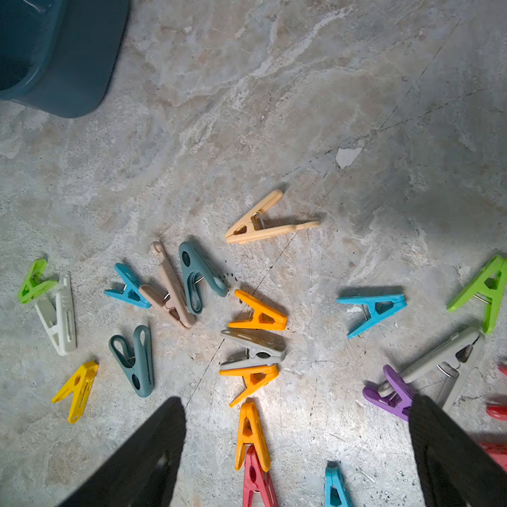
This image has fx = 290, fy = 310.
- Robot gripper question: is the beige pin at (x=246, y=223) within 100 mm of the fingertips in a straight line? Answer in JSON.
- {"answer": false}
- Moving the gripper 89 mm ahead, are its fingertips carried past the orange pin at (x=258, y=316)? Answer in JSON.
- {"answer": false}
- To get the beige pin at (x=246, y=223) to the orange pin at (x=258, y=316), which way does it have to go in the frame: down or up? Answer in JSON.
- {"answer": "down"}
